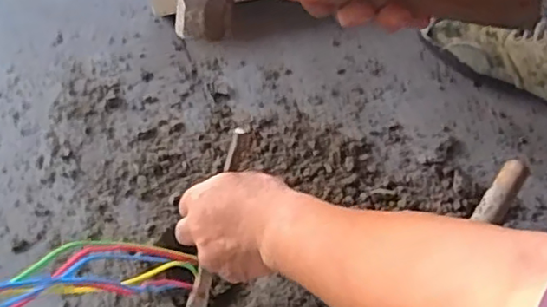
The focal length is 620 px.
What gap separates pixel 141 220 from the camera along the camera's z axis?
2.240ft

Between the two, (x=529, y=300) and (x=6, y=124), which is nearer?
(x=529, y=300)

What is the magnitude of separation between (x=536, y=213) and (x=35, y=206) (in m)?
0.542

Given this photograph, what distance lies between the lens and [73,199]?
0.696m

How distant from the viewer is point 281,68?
2.434ft

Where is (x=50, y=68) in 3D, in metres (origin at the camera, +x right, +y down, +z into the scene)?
(-0.268, -0.104, 0.757)

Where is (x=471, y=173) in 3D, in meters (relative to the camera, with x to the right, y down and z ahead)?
(0.218, 0.022, 0.677)

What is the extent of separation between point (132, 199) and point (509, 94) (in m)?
0.447

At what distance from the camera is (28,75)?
0.755 m

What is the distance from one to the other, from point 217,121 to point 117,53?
0.158 metres

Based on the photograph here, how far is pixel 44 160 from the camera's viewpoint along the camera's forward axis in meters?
0.717

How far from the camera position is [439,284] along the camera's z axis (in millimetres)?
302

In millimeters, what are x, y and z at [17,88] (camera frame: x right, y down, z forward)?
(-302, -78, 748)

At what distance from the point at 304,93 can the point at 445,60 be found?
16.6cm

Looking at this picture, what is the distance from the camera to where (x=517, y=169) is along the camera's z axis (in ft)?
2.049

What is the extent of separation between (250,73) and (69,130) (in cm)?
21.7

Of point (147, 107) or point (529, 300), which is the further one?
point (147, 107)

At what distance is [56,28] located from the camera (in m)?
0.777

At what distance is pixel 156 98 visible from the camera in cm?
73.5

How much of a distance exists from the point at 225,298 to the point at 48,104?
0.307 m
